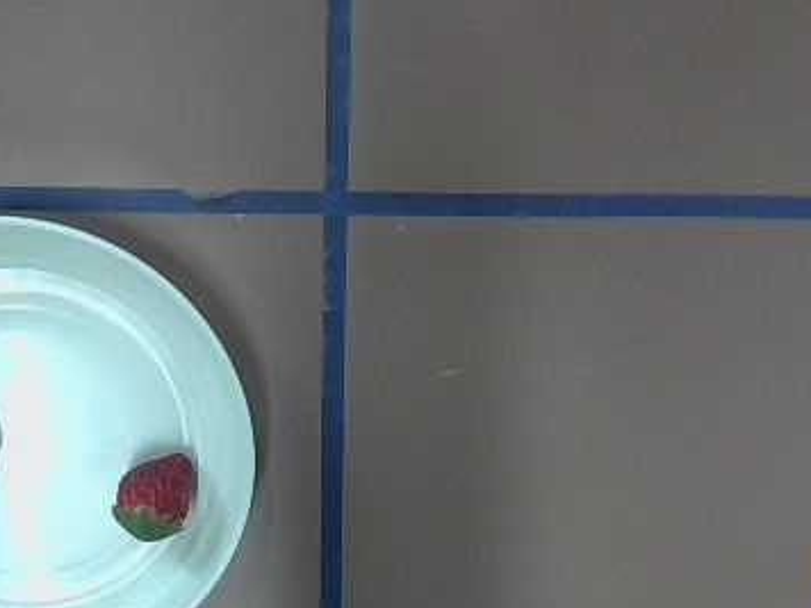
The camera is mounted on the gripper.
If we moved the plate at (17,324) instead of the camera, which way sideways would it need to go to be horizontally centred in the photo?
right
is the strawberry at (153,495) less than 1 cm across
no
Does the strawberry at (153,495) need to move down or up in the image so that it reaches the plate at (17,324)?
up
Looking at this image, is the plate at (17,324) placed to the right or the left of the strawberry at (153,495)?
left
